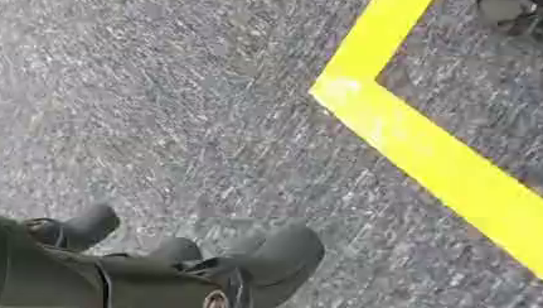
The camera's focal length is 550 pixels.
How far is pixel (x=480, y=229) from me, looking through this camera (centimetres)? 57.7 cm.
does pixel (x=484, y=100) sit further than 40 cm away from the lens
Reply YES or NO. YES.
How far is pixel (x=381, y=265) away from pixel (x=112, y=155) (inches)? 16.9 in.
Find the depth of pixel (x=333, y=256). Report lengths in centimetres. 65.3 cm.
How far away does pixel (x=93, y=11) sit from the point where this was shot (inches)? 34.0 in.
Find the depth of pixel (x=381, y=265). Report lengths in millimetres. 625 mm.
